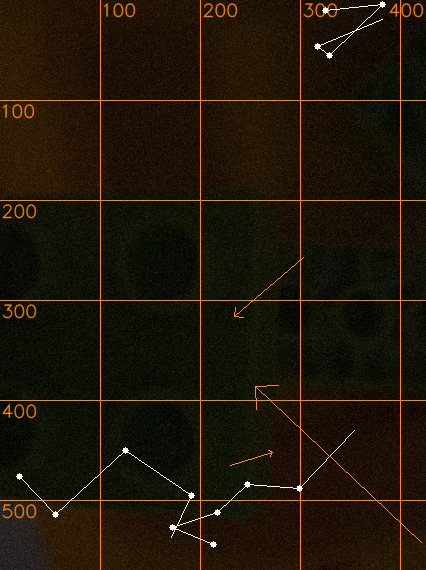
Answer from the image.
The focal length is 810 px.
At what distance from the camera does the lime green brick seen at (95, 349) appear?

roughly 7.7 centimetres

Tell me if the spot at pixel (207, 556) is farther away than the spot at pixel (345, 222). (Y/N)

N

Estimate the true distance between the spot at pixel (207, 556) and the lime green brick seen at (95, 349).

roughly 6.2 centimetres

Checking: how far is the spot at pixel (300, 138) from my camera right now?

roughly 19.4 centimetres

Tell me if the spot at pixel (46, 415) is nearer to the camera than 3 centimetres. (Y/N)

N

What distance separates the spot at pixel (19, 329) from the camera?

roughly 7.9 centimetres

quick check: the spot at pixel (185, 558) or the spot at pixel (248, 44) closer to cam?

the spot at pixel (185, 558)

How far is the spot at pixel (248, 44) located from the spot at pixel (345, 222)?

roughly 4.8 centimetres

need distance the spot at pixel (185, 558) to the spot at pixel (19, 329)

roughly 6.5 centimetres

